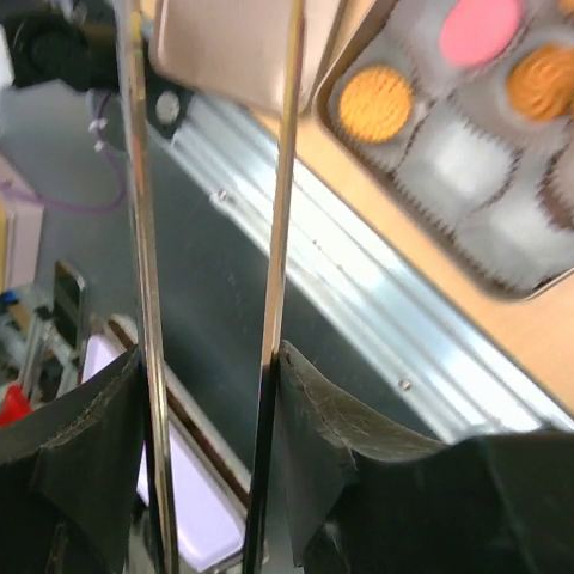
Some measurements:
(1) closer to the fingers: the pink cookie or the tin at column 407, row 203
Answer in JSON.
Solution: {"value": "tin"}
